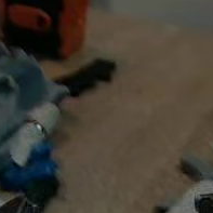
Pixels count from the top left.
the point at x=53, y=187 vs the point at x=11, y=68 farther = point at x=11, y=68
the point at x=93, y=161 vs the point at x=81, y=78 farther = point at x=81, y=78
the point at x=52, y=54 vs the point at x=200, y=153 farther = point at x=52, y=54
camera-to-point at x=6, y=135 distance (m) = 0.325
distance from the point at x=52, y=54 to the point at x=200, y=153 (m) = 0.224
